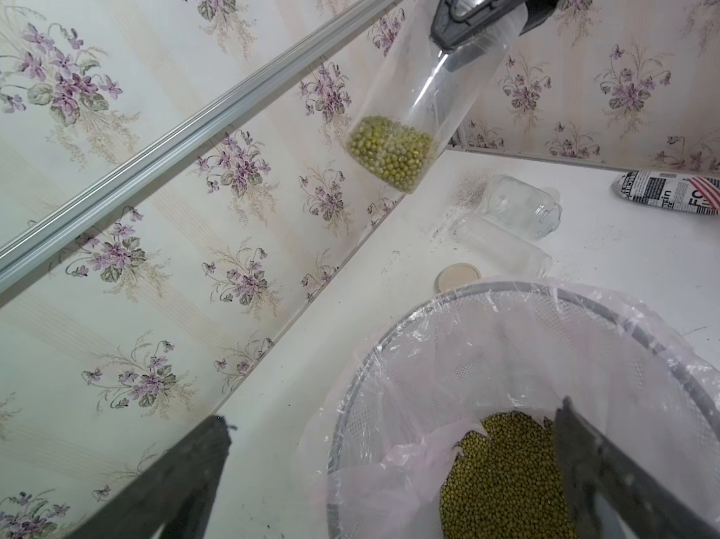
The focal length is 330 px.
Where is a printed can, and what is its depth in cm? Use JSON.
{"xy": [677, 194], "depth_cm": 55.9}
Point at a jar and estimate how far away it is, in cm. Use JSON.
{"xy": [417, 103], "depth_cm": 21.1}
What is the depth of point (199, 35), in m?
0.496
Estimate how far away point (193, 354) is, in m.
0.585
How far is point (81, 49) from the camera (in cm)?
41.1
